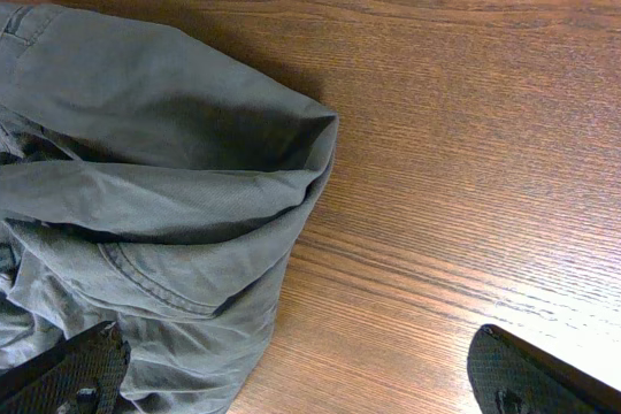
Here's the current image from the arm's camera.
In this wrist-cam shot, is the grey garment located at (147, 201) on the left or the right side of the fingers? left
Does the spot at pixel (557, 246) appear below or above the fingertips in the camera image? above
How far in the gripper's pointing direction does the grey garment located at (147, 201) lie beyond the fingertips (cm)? 9.0 cm
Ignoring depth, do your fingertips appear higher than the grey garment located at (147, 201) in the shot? no
